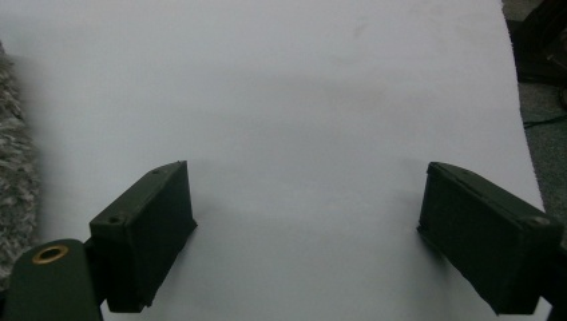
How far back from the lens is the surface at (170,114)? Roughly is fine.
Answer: approx. 129 mm
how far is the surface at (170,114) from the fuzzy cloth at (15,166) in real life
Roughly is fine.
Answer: approx. 57 mm
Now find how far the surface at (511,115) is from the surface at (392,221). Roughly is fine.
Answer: approx. 76 mm
